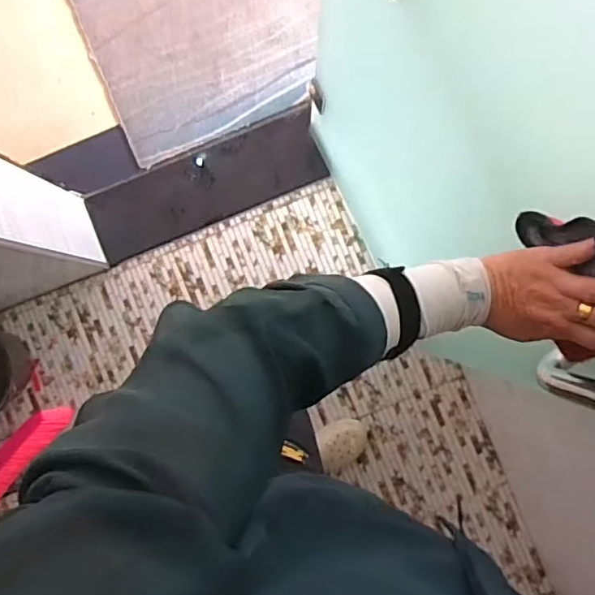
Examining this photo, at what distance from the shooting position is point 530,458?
53.82 inches

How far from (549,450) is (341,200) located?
826 mm

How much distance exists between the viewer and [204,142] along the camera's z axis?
4.454ft

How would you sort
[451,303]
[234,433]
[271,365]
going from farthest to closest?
[451,303] > [271,365] > [234,433]

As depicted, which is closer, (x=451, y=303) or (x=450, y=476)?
(x=451, y=303)

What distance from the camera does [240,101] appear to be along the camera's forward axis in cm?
137.2

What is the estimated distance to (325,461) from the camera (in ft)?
4.240

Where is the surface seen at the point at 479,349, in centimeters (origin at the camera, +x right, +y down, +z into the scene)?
(48.0, 13.6, 140.4)

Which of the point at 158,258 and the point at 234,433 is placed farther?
the point at 158,258

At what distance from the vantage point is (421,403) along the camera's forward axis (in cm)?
137.2

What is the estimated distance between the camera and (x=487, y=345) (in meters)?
1.397

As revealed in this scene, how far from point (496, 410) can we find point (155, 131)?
1.160 m

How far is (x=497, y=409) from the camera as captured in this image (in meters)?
1.398

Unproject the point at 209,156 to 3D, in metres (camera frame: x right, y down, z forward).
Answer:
(-0.230, -0.369, 1.354)

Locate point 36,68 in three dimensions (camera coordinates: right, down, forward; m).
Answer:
(-0.694, -0.608, 1.366)

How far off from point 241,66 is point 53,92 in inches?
20.12

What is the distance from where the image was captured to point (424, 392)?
1371mm

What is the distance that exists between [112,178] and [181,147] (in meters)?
0.197

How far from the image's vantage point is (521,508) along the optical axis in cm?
136.6

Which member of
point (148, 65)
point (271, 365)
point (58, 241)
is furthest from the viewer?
point (148, 65)

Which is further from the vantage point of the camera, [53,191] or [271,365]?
[53,191]

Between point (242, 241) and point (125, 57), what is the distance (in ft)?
1.874

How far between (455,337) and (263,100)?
810 mm
